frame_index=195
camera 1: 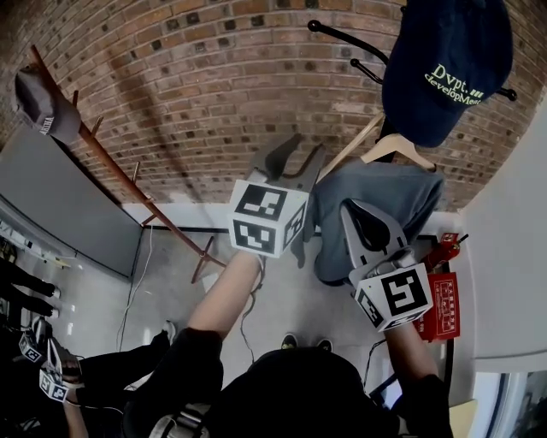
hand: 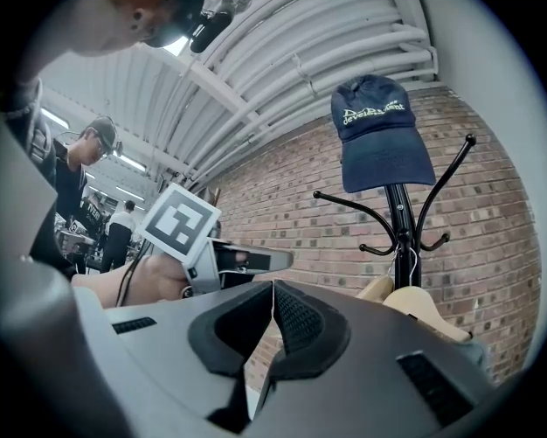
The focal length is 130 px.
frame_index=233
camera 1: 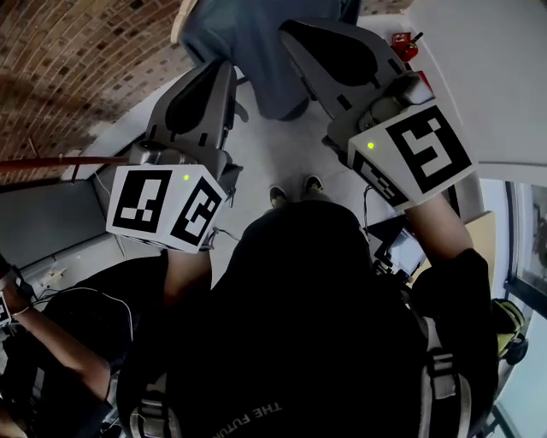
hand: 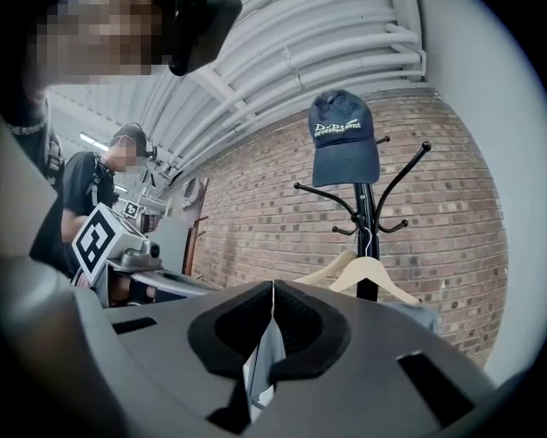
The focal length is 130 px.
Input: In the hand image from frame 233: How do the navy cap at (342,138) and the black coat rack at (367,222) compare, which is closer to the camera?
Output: the navy cap
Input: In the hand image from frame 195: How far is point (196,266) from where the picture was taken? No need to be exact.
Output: 11 cm
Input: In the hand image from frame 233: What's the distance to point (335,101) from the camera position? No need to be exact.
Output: 21 cm
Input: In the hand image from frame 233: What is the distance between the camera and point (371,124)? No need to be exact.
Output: 17 cm
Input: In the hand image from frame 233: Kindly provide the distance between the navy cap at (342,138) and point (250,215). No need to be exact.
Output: 89 cm
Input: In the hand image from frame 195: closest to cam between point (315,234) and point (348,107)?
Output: point (348,107)
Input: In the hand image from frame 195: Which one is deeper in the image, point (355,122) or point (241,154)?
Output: point (241,154)
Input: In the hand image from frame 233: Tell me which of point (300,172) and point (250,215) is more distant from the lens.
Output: point (250,215)
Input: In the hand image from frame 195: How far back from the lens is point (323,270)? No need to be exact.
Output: 60 cm
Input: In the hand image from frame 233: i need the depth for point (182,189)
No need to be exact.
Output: 69 cm
